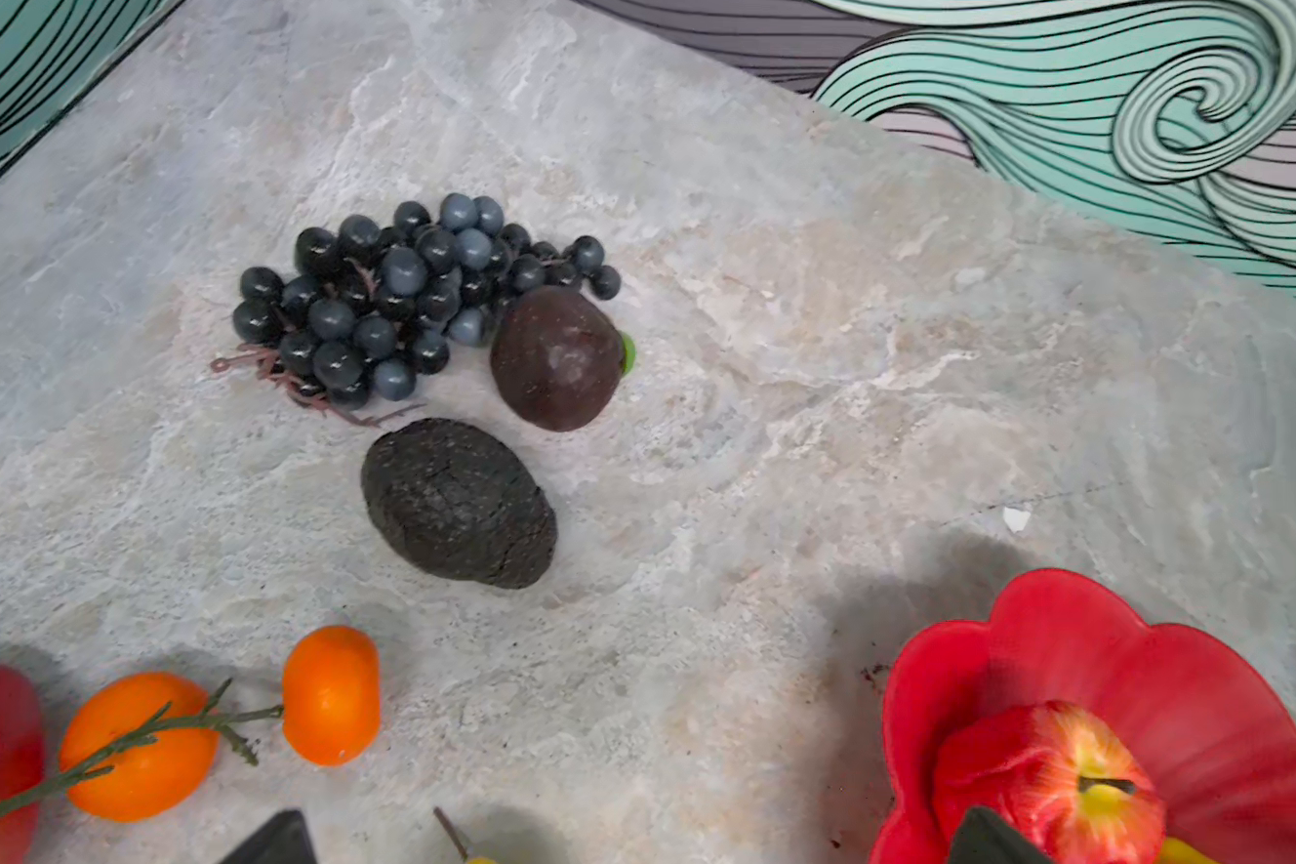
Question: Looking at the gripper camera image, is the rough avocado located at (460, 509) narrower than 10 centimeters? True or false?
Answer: true

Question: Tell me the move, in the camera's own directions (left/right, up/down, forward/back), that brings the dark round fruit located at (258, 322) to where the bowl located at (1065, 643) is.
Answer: right 36.2 centimeters; down 13.5 centimeters; forward 2.3 centimeters

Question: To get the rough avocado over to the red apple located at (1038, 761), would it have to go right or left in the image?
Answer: right

